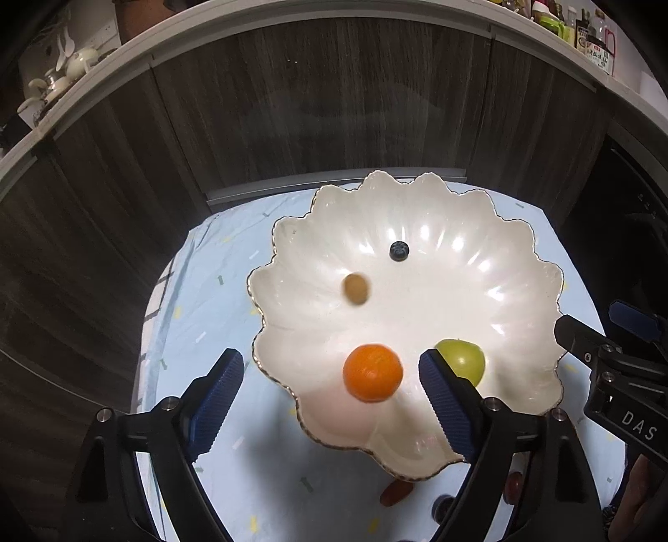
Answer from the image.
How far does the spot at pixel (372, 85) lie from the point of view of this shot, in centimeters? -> 33.4 cm.
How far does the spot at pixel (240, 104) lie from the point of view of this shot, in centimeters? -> 34.3 cm.
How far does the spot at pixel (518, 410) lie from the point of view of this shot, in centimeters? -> 13.9 cm.
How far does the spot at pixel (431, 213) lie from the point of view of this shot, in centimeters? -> 26.8 cm.
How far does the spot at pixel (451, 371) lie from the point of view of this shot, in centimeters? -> 8.9 cm.
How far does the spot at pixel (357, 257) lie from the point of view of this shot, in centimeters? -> 27.3 cm.
